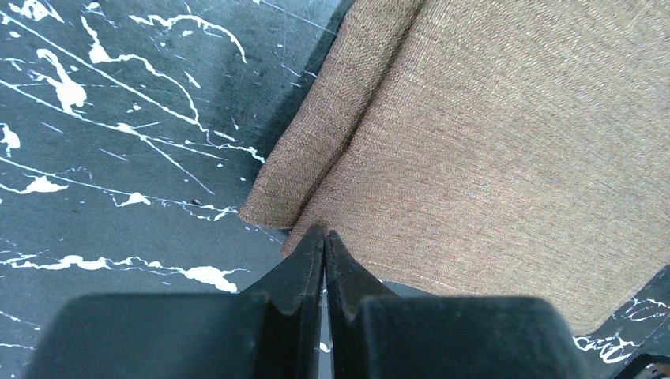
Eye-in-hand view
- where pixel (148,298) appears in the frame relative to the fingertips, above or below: below
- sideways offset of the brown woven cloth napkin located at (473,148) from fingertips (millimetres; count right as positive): 69
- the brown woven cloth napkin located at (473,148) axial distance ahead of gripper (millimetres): 33
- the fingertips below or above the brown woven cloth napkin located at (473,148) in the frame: below
